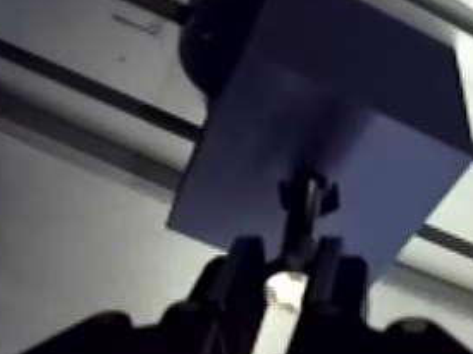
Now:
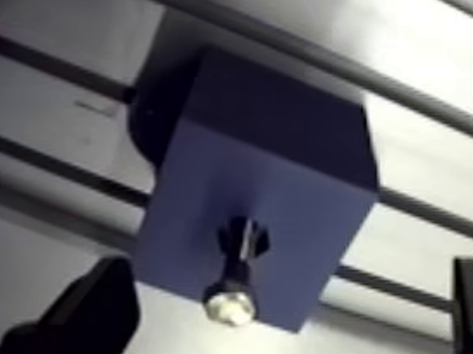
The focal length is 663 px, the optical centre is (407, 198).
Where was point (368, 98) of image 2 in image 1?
[458, 37]
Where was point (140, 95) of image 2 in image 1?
[196, 15]
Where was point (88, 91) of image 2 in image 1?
[133, 6]
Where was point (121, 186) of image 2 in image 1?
[163, 112]
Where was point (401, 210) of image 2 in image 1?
out of view
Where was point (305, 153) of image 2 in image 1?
[388, 98]
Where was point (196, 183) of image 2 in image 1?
[256, 124]
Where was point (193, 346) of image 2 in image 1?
hidden
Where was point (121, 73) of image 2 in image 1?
out of view
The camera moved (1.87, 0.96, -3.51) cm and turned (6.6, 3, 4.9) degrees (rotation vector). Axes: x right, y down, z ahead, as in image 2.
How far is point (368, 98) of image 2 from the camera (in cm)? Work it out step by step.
In image 1: (458, 37)
Lens distortion: small
Without the rotation = (458, 37) rotated by (-6.6, -3, -4.9) degrees = (412, 114)
Shift in x = 412 - 368 = 44 px
Pixels from centre = 412 - 407 = 5 px
Depth = (focal length × move right - pixels from centre × move ahead) / shift = (663 × 1.87 - 5 × (-3.51)) / 44 = (1239.81 - (-17.55)) / 44 = 1257.36 / 44 = 28.6 cm
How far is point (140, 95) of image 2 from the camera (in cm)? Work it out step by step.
In image 1: (196, 15)
Lens distortion: too large to triangulate
Depth ≈ 26.1 cm
